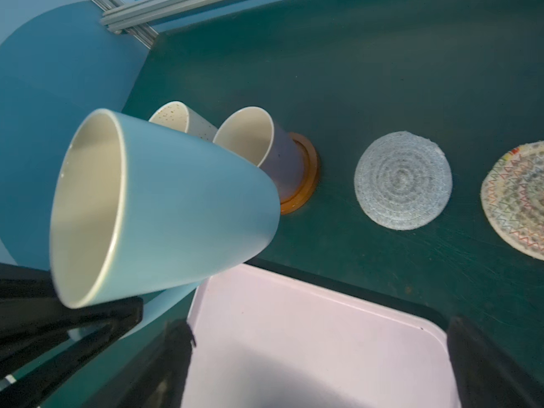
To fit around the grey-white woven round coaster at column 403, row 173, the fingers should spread 10.6 centimetres.
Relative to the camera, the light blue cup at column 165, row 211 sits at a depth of 11.7 centimetres.
